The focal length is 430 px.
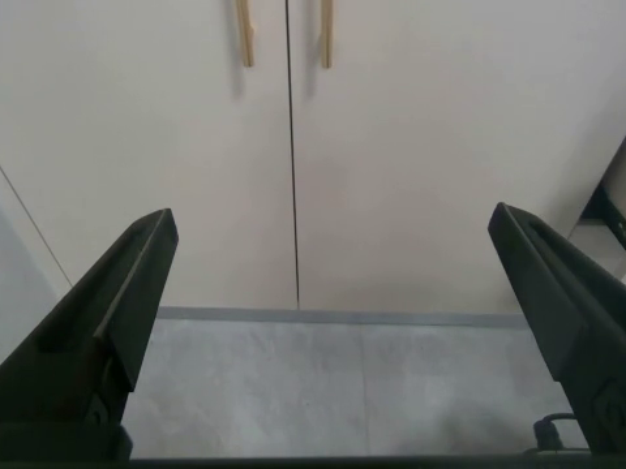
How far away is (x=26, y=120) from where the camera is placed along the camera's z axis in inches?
19.56

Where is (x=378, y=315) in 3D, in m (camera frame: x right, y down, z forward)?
(0.123, 0.154, 0.806)

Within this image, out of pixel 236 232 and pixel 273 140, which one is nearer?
pixel 273 140

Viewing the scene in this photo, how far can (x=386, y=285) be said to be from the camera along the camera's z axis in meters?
0.705

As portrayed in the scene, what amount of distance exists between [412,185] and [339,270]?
0.190m

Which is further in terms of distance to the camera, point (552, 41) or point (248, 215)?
point (248, 215)

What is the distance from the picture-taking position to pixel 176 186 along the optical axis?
1.852 feet

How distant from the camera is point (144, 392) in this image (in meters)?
0.719

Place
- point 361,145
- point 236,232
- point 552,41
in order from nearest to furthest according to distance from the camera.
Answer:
point 552,41
point 361,145
point 236,232

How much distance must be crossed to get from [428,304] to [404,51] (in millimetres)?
440

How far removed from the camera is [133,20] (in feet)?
1.371

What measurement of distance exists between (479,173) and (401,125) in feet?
0.425

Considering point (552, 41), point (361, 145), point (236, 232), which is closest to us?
point (552, 41)

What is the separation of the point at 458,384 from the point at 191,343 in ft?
1.598

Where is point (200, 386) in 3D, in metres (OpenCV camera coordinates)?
(-0.197, 0.265, 0.730)

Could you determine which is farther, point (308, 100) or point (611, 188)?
point (611, 188)

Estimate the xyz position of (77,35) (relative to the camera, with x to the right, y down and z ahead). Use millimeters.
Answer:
(-242, -204, 429)

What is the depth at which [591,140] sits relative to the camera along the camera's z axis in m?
0.514

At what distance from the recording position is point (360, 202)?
0.582 metres

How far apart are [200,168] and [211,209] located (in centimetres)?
6.7

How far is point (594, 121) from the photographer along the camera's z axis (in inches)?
19.53

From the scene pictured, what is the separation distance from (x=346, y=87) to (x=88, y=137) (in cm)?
31.7

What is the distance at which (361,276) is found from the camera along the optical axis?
69.0 centimetres
